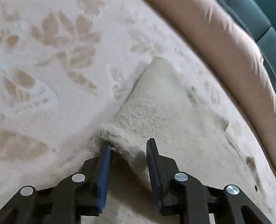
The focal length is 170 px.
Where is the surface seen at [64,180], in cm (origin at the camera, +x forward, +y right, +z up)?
(7.2, -3.5, -3.3)

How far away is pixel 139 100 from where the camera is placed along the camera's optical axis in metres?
0.18

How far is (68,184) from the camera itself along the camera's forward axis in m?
0.07

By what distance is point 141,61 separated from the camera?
25.2 cm

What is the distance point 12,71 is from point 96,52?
0.352 feet

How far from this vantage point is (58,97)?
12.9 centimetres

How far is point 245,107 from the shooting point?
0.61 metres

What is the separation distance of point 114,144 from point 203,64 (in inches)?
19.76

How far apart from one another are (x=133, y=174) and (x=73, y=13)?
217 millimetres

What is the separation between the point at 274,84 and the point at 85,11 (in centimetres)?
175.1

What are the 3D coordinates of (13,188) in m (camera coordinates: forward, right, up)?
(0.075, -0.073, -0.047)

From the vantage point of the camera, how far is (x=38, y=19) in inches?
5.83

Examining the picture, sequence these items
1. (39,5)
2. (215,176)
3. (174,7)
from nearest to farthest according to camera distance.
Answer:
(39,5)
(215,176)
(174,7)

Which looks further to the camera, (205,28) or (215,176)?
(205,28)

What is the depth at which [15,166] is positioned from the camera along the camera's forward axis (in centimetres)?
8.3

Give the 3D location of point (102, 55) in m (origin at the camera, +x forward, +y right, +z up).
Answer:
(0.196, -0.042, 0.068)

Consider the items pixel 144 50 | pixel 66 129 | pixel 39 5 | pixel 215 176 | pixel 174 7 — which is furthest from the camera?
pixel 174 7

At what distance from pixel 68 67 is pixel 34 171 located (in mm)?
103

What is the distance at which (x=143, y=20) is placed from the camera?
1.206 ft

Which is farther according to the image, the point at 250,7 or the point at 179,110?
the point at 250,7

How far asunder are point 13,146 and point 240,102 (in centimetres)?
72.9

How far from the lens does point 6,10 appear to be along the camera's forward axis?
0.392 feet

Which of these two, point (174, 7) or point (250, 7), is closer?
point (174, 7)
